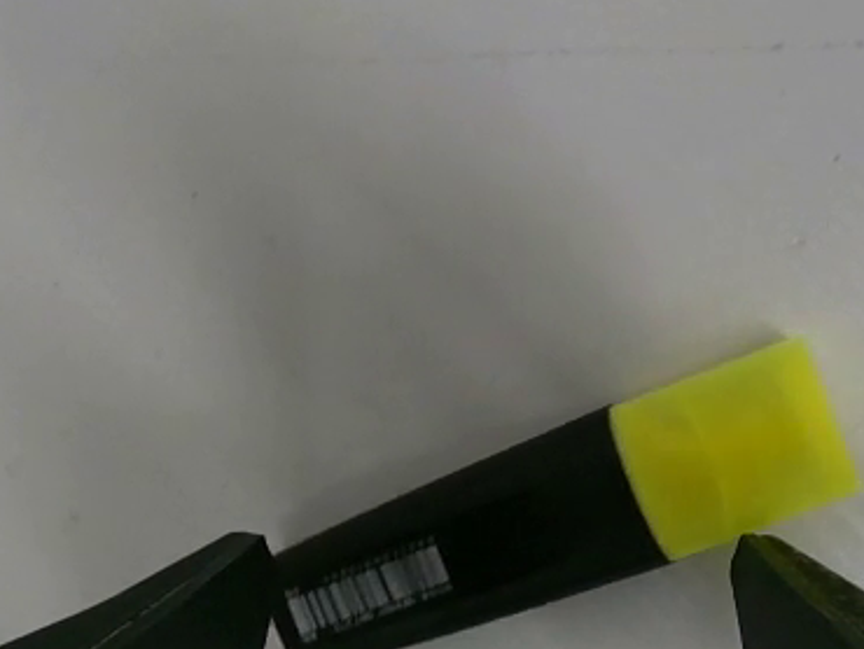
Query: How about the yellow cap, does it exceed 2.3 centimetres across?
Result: Yes.
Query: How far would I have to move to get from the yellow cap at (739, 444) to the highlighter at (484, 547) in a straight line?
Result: 4.5 centimetres.
